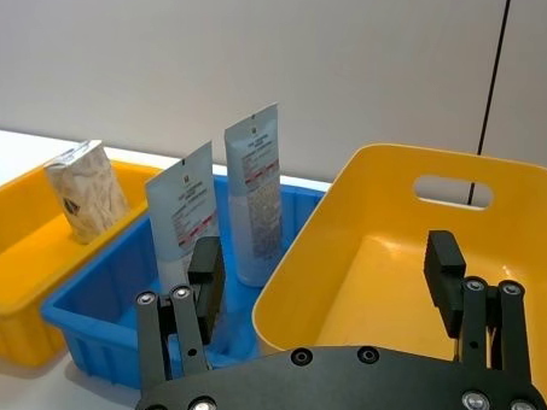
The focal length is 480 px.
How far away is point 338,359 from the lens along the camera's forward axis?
121 millimetres

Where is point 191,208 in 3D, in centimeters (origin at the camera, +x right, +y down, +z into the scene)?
(-5.7, 0.2, 33.9)

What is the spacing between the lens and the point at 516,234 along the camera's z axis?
0.471 metres

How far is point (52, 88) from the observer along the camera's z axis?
2.550ft

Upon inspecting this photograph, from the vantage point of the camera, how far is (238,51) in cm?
63.2

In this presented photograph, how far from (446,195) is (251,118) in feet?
1.157

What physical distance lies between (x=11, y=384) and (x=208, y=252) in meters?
0.321

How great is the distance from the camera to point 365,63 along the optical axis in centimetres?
58.0

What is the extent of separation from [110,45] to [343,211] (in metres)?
0.455

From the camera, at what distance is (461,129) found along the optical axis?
0.579 meters

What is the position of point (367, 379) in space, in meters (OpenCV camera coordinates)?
(0.023, 0.042, 0.114)

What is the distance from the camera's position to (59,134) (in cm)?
82.2

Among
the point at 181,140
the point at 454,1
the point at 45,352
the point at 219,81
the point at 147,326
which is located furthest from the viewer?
the point at 181,140

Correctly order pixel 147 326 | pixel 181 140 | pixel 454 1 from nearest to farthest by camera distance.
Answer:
pixel 147 326, pixel 454 1, pixel 181 140

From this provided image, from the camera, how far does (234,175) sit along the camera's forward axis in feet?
1.307

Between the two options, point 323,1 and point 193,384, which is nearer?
point 193,384

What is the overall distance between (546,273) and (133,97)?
60.1 cm

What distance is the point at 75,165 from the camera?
496mm

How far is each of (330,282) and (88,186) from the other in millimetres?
275

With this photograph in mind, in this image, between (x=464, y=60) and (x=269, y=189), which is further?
(x=464, y=60)

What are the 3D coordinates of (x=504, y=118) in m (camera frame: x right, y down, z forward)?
(0.280, -0.105, 0.554)

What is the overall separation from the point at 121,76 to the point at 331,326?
1.646 feet

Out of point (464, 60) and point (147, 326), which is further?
point (464, 60)
